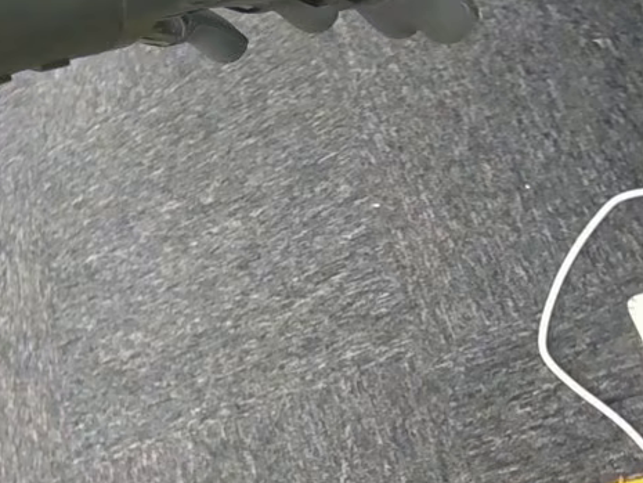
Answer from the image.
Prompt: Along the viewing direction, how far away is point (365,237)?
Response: 70.4 cm.

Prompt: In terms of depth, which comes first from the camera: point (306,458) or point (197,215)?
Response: Point (306,458).

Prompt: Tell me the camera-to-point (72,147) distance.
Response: 96.3 cm.

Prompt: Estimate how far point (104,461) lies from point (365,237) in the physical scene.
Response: 44.4 cm.

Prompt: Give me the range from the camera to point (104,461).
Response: 77.4 cm.

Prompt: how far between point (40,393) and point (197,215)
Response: 33.8 cm.

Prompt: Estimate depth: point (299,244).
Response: 74.0 cm.

